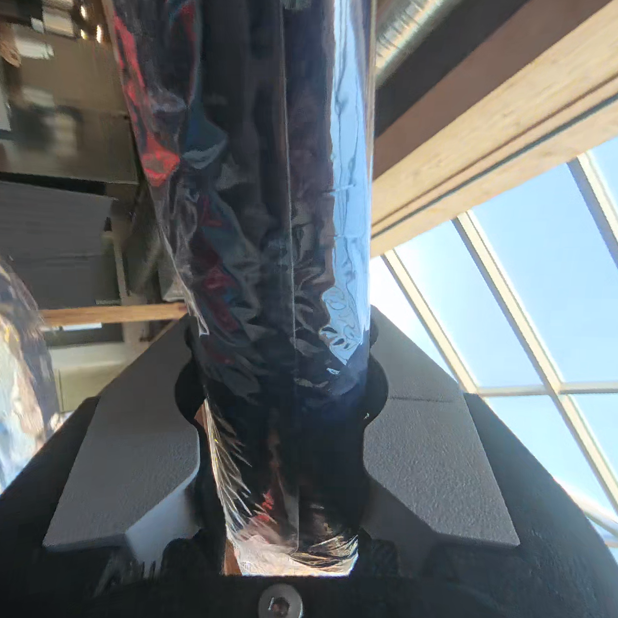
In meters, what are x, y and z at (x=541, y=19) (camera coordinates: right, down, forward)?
(0.832, -1.030, 1.555)

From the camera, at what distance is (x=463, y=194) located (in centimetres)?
274.9

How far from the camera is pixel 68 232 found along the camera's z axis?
3934 millimetres

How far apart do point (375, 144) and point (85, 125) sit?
271.6cm

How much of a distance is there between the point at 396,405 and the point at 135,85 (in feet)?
0.272

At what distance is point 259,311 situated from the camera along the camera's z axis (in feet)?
0.266

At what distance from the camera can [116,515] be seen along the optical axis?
60 mm

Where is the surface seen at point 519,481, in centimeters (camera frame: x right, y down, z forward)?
(3.9, 3.3, 7.1)

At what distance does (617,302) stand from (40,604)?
12.207ft

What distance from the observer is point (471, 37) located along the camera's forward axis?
1.820 m

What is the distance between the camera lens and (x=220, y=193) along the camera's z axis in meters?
0.072

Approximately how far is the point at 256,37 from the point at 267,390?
66 mm

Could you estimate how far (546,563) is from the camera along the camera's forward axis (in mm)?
58

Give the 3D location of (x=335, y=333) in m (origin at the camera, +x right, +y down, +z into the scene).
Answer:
(0.006, 0.006, 0.086)

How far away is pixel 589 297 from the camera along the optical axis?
3.088 m

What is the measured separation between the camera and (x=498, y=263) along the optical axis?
344.8cm
